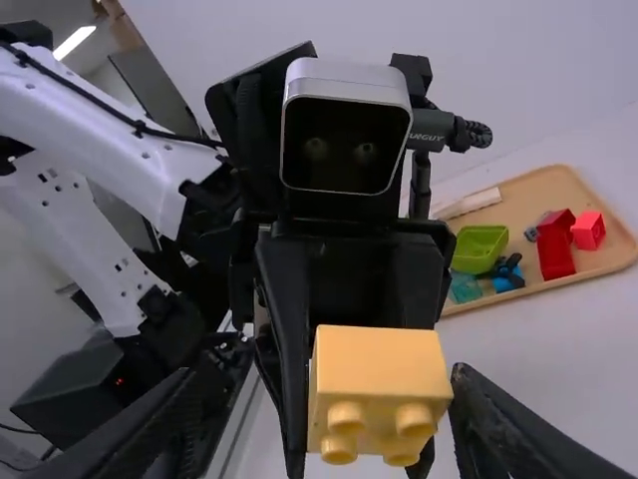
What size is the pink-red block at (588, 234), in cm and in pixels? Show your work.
Physical size ≈ 4.5 cm
Edges: (588, 211), (588, 249)
Apparent size = 249 - 211 = 38 px
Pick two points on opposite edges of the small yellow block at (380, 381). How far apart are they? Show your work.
Physical size ≈ 3.4 cm
Edges: (377, 454), (383, 328)
Apparent size = √((383 - 377)² + (454 - 328)²) = 126 px
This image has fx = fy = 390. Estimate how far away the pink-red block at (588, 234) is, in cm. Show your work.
Distance from the camera = focal length × physical size / apparent size = 390 × 4.5 / 38 = 46.2 cm
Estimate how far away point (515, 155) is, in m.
0.723
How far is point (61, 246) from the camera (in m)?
0.360
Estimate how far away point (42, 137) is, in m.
0.280
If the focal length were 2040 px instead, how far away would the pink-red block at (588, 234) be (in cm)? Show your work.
Distance from the camera = focal length × physical size / apparent size = 2040 × 4.5 / 38 = 241.6 cm
